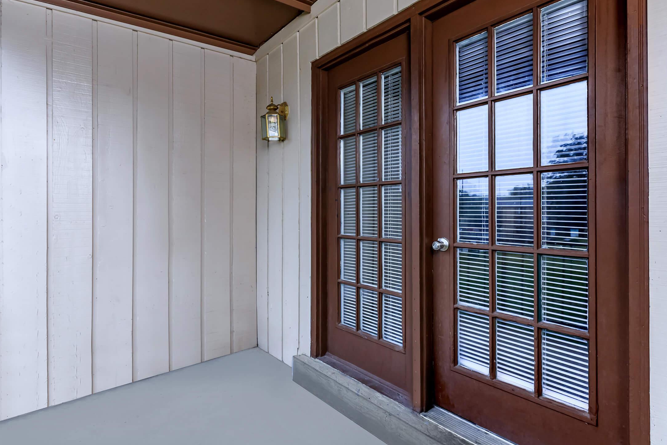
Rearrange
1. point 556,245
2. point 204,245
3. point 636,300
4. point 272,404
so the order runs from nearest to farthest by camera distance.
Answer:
point 636,300, point 556,245, point 272,404, point 204,245

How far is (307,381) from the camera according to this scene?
2.32 metres

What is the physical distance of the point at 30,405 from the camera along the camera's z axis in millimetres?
2180

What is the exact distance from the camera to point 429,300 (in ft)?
5.78

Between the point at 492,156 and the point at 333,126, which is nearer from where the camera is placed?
the point at 492,156

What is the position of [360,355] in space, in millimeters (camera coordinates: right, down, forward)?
(164, 799, 2166)

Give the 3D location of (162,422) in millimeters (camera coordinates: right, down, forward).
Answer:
(-932, 1088, 2001)

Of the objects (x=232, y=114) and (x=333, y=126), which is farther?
(x=232, y=114)

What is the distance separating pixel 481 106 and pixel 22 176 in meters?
2.57

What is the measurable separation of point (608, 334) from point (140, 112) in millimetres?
2872

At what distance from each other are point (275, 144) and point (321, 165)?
60 cm

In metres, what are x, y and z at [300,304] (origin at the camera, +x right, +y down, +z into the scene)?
(-0.23, 0.57, 2.55)

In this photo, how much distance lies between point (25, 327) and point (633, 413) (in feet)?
9.66

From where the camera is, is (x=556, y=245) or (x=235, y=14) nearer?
(x=556, y=245)

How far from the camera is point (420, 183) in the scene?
1.74 meters

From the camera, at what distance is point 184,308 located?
272 cm

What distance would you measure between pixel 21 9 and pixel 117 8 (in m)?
0.50

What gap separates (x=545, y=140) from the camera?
1.38 meters

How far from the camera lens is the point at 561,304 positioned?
1342mm

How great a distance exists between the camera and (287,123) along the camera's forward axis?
267 cm

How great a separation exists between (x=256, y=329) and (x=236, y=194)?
1.14 metres

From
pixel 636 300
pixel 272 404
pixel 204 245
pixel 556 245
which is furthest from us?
pixel 204 245

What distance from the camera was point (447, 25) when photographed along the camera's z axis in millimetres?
1691
